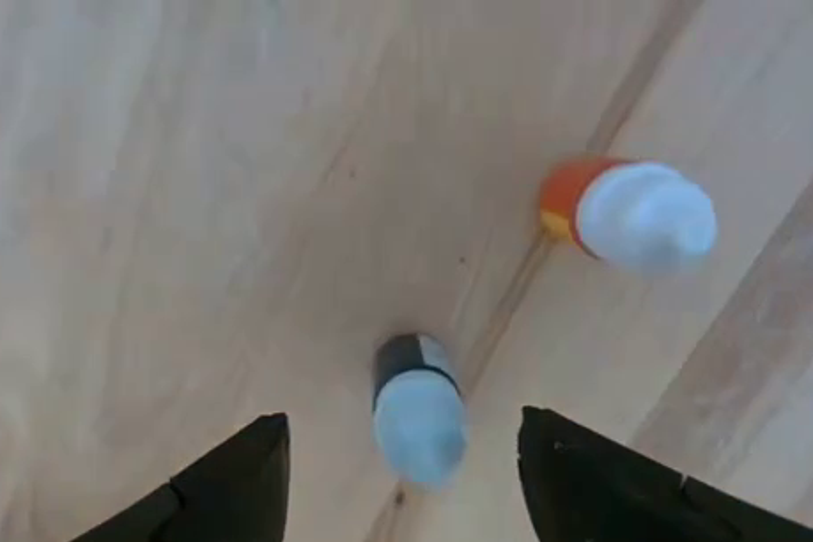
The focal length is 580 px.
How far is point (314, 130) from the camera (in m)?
0.126
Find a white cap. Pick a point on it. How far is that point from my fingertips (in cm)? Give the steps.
Where the fingertips would meet: at (400, 424), depth ≈ 11.0 cm
White cap: at (647, 213), depth ≈ 9.2 cm
Forward = object depth − fingertip depth = 9.2 − 11.0 = -1.8 cm
Right of the fingertips ≈ 3.9 cm
Down from the fingertips ≈ -3.7 cm
Straight-line distance = √(forward² + right² + down²) = √((-1.8)² + 3.9² + (-3.7)²) = 5.7 cm
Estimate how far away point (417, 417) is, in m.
0.103
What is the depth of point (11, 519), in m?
0.163
